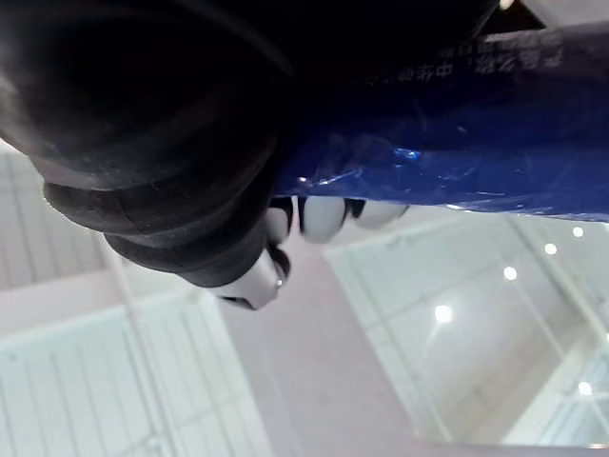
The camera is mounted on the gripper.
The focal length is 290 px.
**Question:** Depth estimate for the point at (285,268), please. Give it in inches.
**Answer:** Roughly 5.3 in.

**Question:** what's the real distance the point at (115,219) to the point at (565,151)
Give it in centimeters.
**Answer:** That's roughly 8.4 cm.

